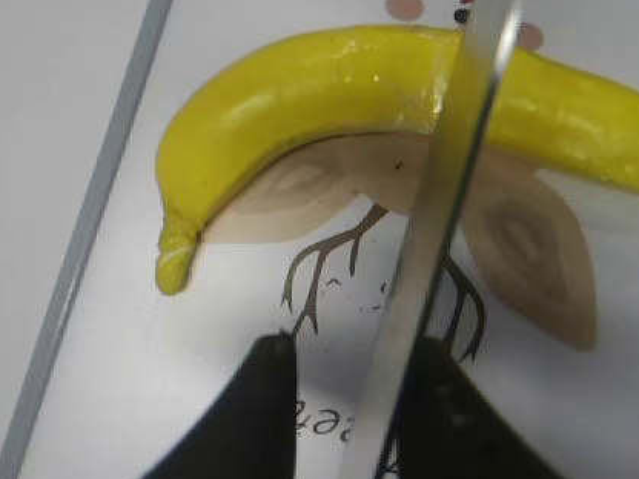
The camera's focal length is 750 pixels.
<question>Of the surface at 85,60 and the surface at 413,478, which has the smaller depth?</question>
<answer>the surface at 413,478</answer>
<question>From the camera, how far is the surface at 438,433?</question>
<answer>9.2cm</answer>
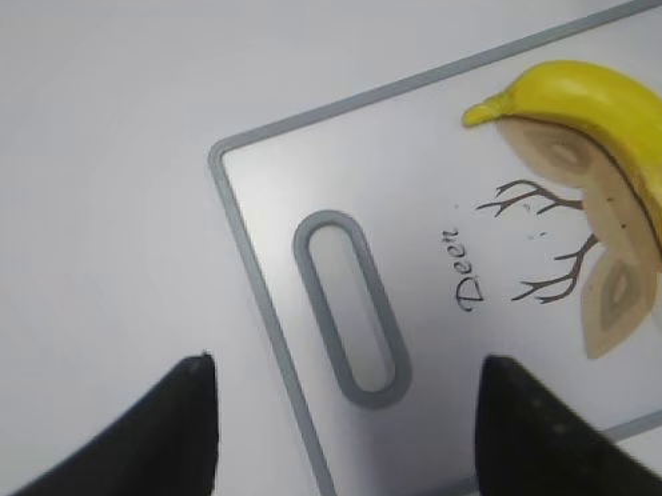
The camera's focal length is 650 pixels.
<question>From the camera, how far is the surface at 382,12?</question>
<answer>36.4cm</answer>
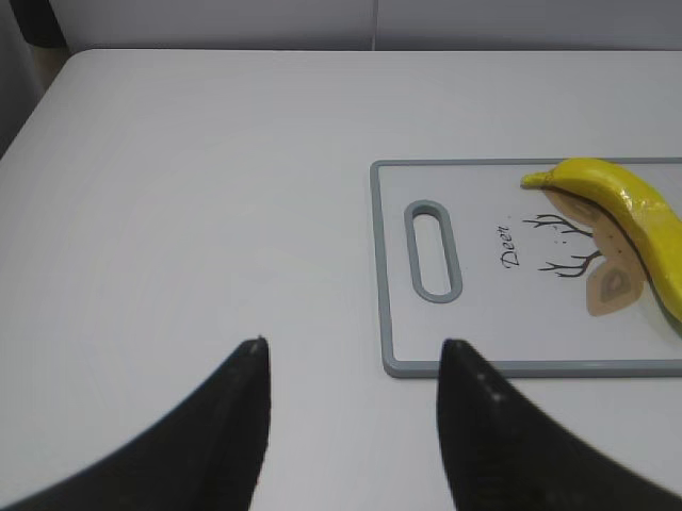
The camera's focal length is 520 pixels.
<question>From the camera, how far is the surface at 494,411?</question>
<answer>9.5cm</answer>
